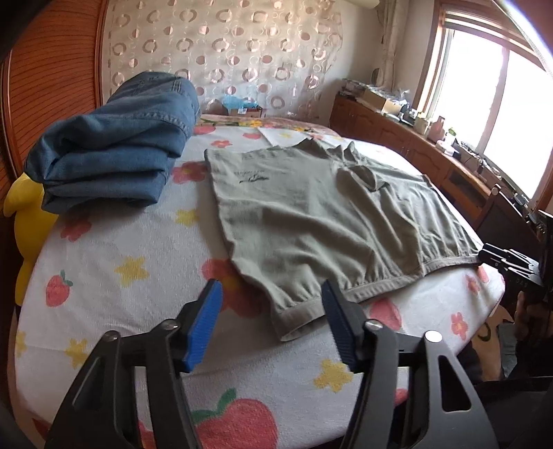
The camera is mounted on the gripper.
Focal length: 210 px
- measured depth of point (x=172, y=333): 2.7 inches
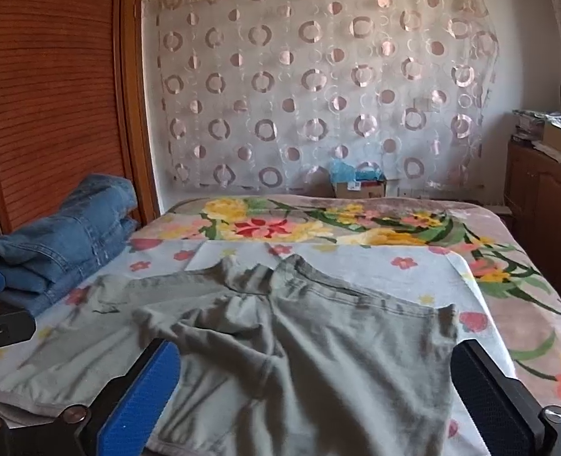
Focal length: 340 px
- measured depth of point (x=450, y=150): 79.1 inches
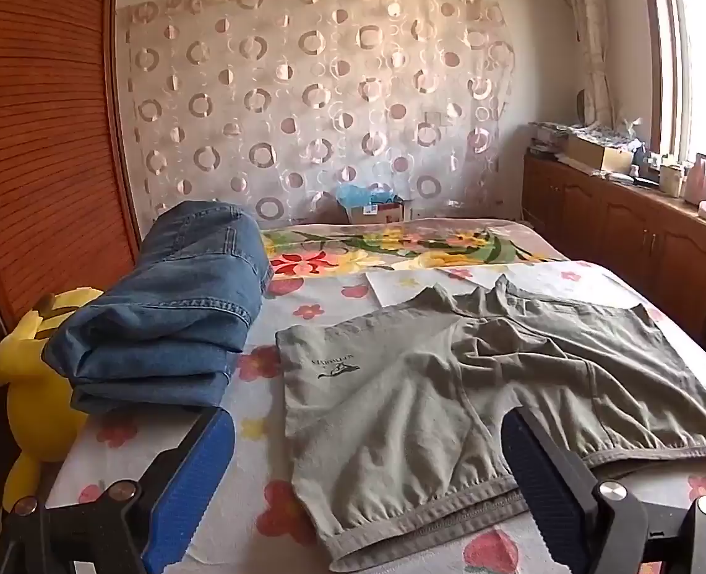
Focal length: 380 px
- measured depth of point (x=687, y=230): 39.8 inches
